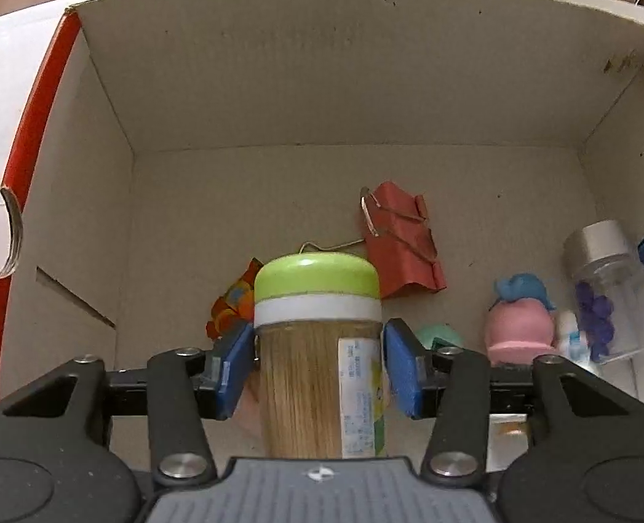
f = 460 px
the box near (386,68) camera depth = 19.4 cm
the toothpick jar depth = 12.9 cm
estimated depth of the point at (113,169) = 20.2 cm
